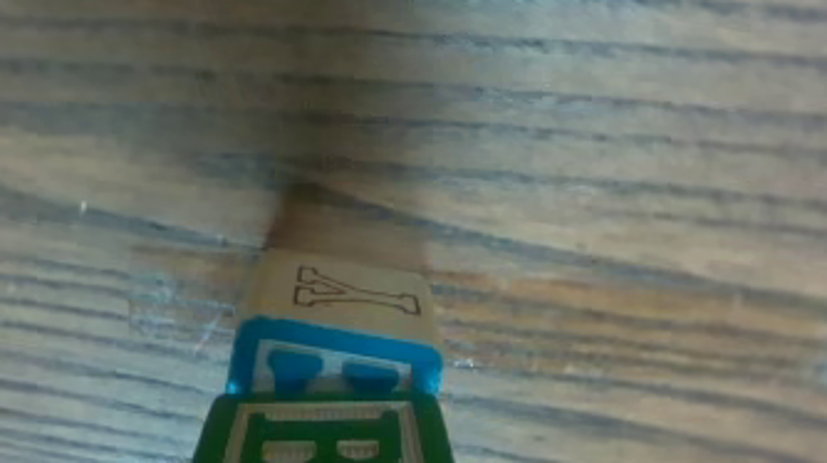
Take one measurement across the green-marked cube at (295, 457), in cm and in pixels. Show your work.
True size ≈ 2.9 cm
Endpoints: (193, 458), (451, 456)
Size in the image = sqrt((451 - 193)^2 + (458 - 456)^2) = 258 px
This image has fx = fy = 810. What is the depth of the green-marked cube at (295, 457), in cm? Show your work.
Depth = focal length * true size / size in the image = 810 * 2.9 / 258 = 9.1 cm
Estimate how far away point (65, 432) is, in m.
0.151
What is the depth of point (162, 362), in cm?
14.7
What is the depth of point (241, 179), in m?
0.137
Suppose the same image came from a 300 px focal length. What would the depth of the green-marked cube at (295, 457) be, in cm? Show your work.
Depth = focal length * true size / size in the image = 300 * 2.9 / 258 = 3.4 cm
